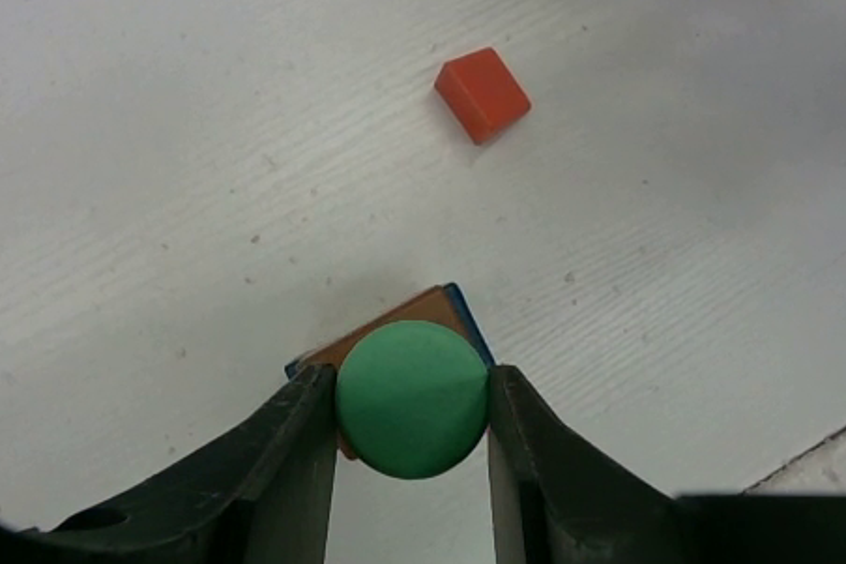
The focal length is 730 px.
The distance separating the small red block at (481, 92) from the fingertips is 15 cm.
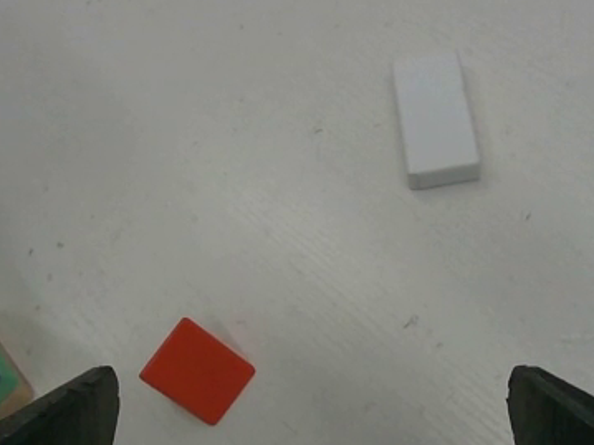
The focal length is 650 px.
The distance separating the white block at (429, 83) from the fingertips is 18 cm.
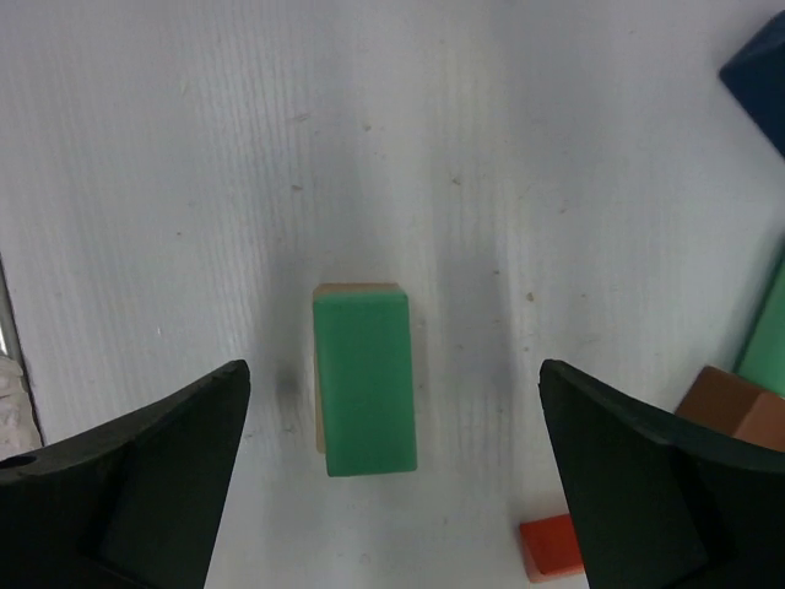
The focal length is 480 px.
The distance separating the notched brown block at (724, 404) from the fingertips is 12 cm.
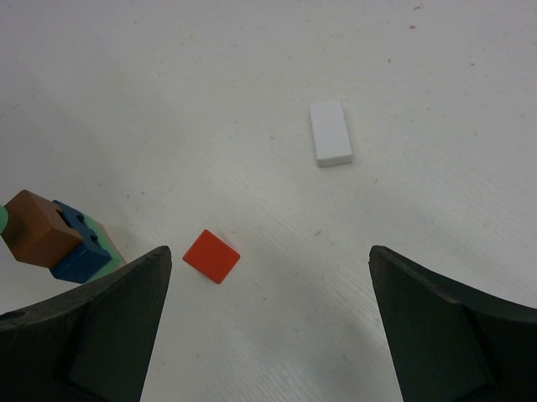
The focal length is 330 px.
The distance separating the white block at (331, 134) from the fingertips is 17 cm.
